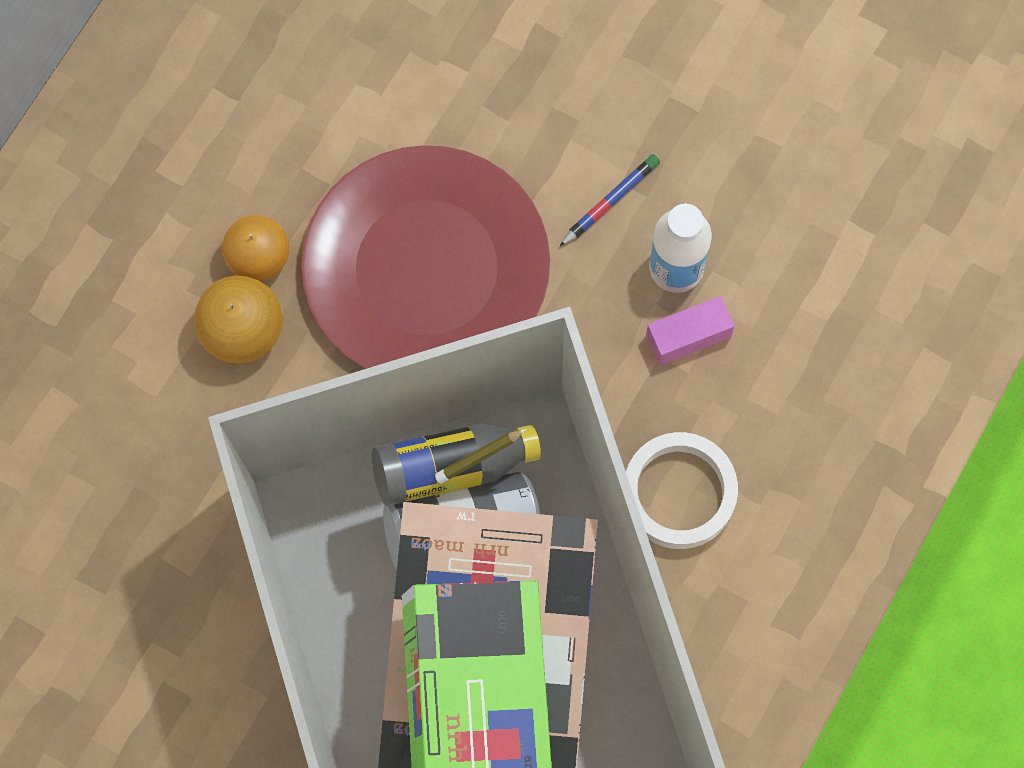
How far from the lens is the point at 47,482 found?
194.1 centimetres

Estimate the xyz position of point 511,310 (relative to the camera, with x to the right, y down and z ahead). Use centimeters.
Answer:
(0.0, -6.6, 196.3)

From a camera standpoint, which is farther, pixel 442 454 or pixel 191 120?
pixel 191 120

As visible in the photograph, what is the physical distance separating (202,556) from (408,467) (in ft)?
0.802

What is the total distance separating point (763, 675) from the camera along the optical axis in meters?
1.889

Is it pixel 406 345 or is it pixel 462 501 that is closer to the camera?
pixel 462 501

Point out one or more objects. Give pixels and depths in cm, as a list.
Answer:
- marker (611, 198): 199.1 cm
- bottle (680, 248): 188.1 cm

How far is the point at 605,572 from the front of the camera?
1911 millimetres

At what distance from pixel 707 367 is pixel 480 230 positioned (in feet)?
0.791

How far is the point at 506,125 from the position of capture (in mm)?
2022

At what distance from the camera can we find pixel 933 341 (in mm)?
1964

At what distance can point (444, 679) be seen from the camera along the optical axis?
1.665m

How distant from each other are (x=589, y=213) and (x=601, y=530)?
0.956ft

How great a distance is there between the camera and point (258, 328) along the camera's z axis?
1.909m

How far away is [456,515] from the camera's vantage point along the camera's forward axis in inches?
69.60

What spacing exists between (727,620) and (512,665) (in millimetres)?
291

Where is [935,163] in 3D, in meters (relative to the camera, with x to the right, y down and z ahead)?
(0.388, -0.202, 2.007)

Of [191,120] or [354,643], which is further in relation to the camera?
[191,120]
